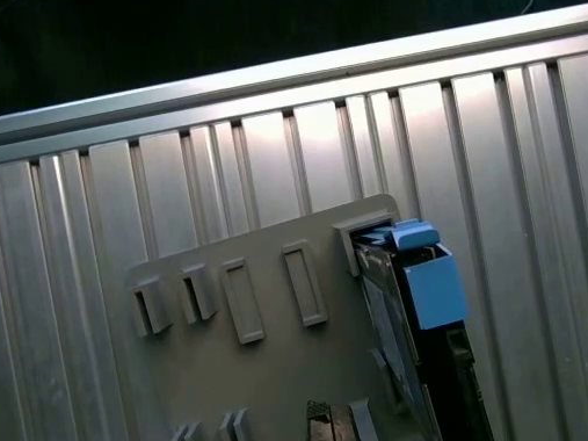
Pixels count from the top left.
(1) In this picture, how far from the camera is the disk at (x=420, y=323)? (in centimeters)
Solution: 18.0 cm.
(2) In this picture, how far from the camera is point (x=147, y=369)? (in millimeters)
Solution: 344 mm.
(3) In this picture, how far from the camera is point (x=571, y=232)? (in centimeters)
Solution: 33.4 cm.
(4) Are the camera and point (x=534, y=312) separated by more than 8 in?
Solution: Yes.
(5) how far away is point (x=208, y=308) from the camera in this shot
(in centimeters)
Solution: 31.9 cm.
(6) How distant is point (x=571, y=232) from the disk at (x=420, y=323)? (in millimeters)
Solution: 221 mm.
